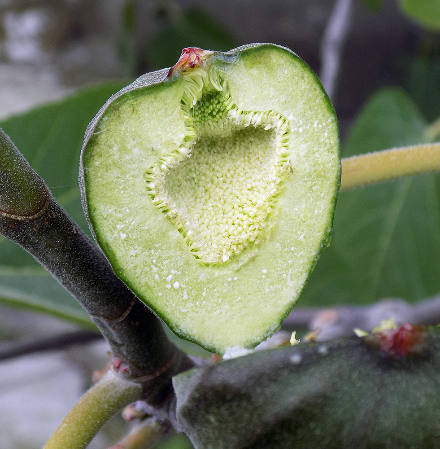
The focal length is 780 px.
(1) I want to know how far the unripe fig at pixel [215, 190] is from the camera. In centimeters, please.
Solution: approximately 13 centimeters
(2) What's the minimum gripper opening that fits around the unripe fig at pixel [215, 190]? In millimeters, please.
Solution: approximately 39 millimeters
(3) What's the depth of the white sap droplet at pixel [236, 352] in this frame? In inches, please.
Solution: approximately 5 inches
